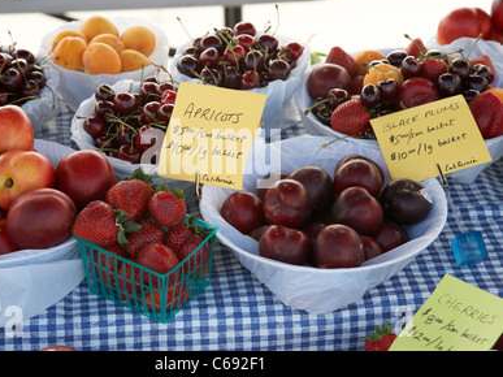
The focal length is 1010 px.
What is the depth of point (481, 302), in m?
1.01
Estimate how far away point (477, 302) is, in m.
1.01
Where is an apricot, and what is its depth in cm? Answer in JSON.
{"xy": [100, 59], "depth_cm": 140.9}
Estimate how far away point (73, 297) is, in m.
1.09
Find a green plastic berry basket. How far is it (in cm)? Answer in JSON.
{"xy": [148, 281], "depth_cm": 100.8}
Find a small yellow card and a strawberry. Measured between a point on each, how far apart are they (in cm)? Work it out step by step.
Small yellow card: at (430, 139), depth: about 118.3 cm
Strawberry: at (96, 224), depth: about 101.7 cm
Difference across the image: about 38.4 cm
Depth difference = 118.3 - 101.7 = 16.6 cm
Total distance = sqrt(difference across the image^2 + depth difference^2) = sqrt(38.4^2 + 16.6^2) = 41.8 cm
